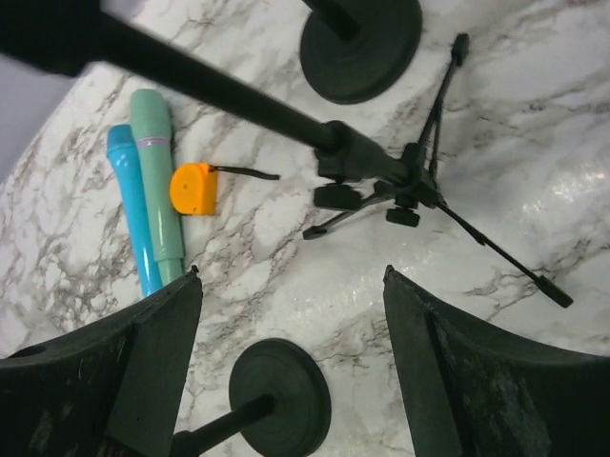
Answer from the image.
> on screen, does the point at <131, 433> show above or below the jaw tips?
below
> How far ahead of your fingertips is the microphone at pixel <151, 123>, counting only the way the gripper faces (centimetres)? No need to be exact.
29 centimetres
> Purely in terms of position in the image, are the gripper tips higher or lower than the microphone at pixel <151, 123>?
lower
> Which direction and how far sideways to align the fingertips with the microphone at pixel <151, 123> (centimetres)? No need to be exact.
17 centimetres to the left
